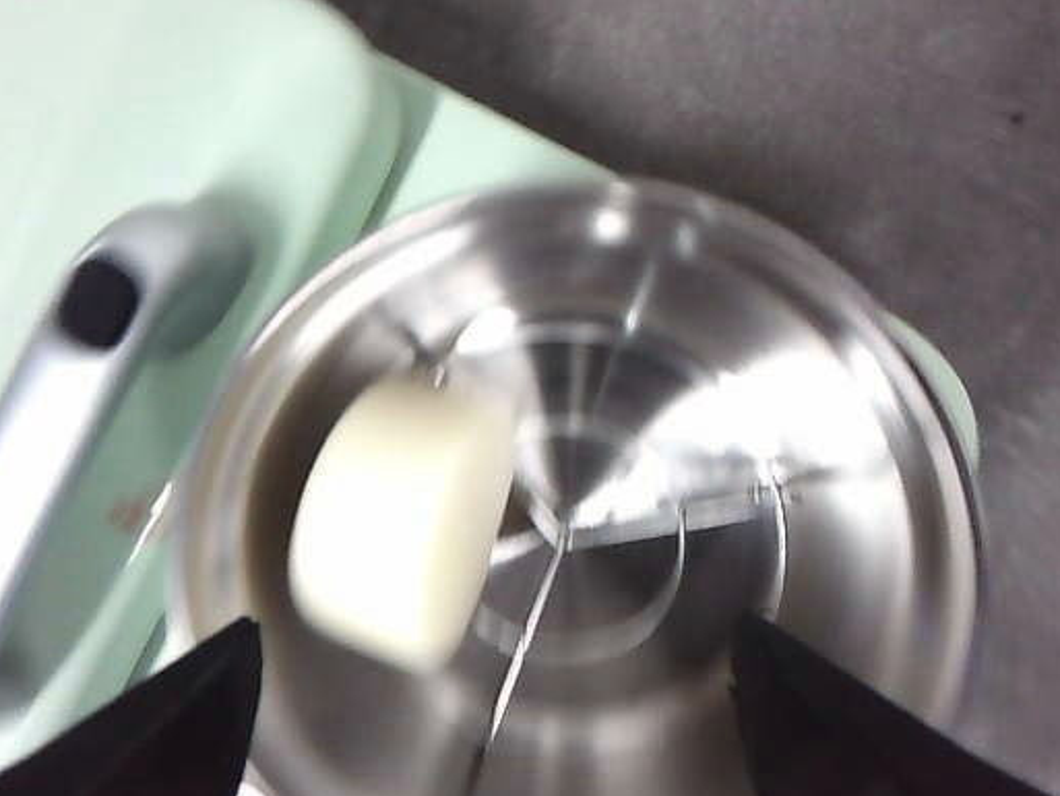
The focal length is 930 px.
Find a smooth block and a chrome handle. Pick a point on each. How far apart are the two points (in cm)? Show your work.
Smooth block: pixel (406, 493), depth ~ 18.4 cm
Chrome handle: pixel (162, 271), depth ~ 18.8 cm
Difference across the image ~ 6.6 cm
Depth difference = 18.8 - 18.4 = 0.4 cm
Straight-line distance = sqrt(difference across the image**2 + depth difference**2) = sqrt(6.6**2 + 0.4**2) = 6.6 cm
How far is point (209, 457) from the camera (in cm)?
16.8
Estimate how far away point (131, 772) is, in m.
0.087
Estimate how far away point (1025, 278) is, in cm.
29.8
